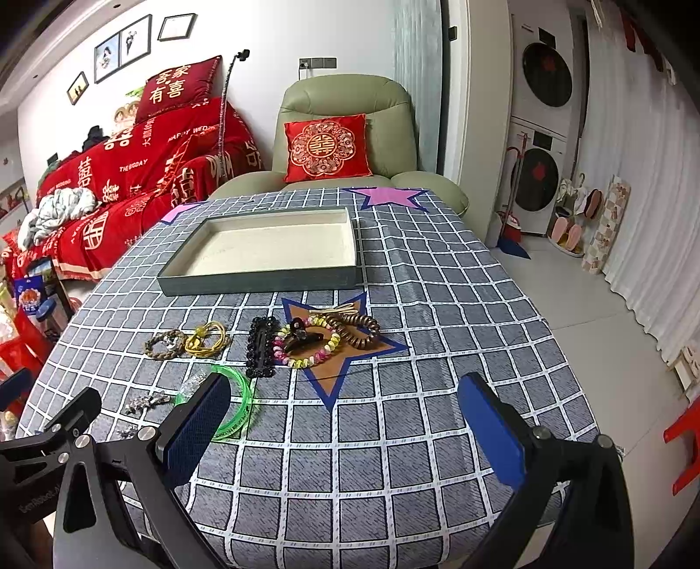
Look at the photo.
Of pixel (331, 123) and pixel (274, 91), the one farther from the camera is pixel (274, 91).
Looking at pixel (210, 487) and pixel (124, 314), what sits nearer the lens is pixel (210, 487).
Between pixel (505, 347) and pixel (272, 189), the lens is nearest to pixel (505, 347).
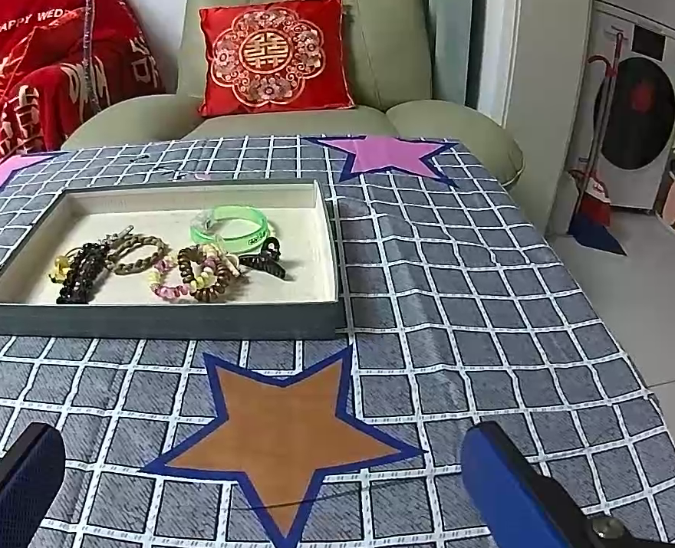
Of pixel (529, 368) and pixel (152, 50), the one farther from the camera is pixel (152, 50).
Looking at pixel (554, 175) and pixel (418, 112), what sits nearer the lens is pixel (418, 112).
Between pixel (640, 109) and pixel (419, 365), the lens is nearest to pixel (419, 365).
